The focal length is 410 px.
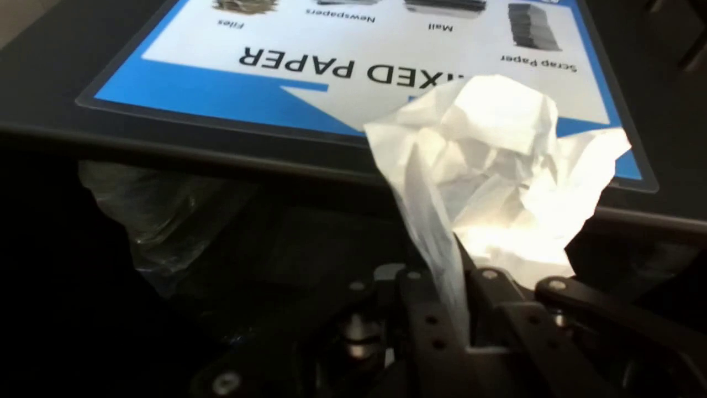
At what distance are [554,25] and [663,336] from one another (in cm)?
24.6

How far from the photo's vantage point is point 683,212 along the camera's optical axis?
18.9 centimetres

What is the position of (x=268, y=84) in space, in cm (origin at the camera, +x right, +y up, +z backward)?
(-4.8, 6.5, -22.4)

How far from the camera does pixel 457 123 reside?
0.480ft

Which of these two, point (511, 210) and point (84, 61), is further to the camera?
point (84, 61)

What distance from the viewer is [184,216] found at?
0.330 meters

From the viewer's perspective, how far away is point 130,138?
198 mm

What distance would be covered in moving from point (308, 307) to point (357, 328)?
1.7 cm

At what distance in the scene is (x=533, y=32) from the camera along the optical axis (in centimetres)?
27.3

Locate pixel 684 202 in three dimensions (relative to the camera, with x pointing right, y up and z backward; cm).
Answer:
(15.6, 0.0, -19.2)

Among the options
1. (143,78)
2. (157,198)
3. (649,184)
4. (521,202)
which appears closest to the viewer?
(521,202)

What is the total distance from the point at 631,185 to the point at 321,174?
5.91 inches

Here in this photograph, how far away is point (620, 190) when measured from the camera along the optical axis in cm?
19.4

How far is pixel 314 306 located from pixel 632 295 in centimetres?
26.7

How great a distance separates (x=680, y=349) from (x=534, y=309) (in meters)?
0.031

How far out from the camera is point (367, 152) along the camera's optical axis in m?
0.199

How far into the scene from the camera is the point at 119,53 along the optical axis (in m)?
0.233

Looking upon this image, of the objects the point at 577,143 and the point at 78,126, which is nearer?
the point at 577,143

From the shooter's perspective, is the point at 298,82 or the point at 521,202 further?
the point at 298,82

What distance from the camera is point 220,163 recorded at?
199 mm

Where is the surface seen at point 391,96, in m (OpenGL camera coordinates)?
(0.020, 0.058, -0.223)

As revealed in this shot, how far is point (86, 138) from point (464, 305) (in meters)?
0.192

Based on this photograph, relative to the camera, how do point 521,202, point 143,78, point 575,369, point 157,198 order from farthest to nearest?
1. point 157,198
2. point 143,78
3. point 521,202
4. point 575,369
